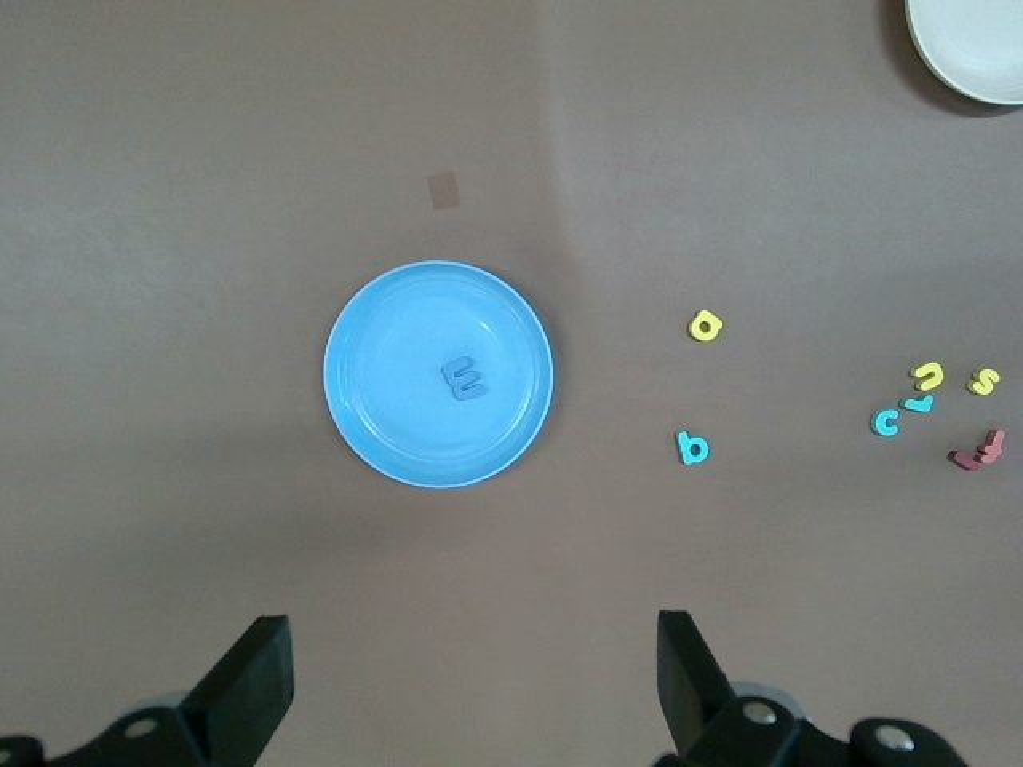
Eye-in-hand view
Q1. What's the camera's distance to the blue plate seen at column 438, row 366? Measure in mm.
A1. The blue plate seen at column 438, row 366 sits about 553mm away.

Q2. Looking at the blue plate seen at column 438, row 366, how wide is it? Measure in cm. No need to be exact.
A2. That'd be about 20cm.

